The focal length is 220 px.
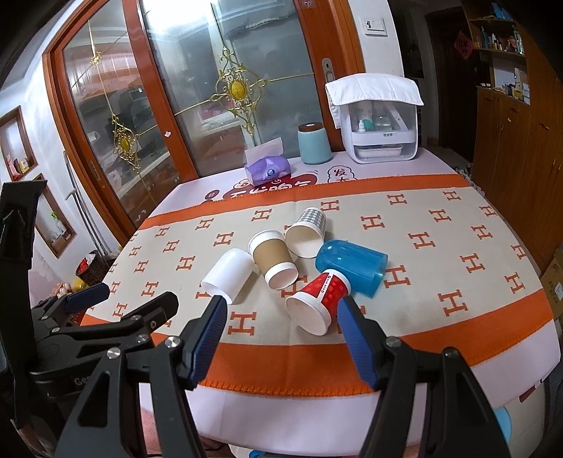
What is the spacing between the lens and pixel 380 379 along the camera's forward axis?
2.57 inches

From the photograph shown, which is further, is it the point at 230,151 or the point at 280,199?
the point at 230,151

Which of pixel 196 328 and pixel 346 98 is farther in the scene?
pixel 346 98

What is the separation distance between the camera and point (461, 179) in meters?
0.476

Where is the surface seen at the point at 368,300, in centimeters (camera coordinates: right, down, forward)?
(13.4, 9.0, 30.8)

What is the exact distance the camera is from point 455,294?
261mm

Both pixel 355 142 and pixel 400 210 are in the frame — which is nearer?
pixel 400 210

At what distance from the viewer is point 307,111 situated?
0.725 m

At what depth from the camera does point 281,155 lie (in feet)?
2.244

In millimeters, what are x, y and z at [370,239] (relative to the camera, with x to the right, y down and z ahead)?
(174, -6, 401)

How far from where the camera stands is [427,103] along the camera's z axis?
2.063 metres

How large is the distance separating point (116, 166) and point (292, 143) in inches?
42.96

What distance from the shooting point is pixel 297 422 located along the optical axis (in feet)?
0.652

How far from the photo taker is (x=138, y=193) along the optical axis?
1.172 m

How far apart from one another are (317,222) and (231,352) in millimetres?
266

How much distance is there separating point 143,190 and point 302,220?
1.269 metres

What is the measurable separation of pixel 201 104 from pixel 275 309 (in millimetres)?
835
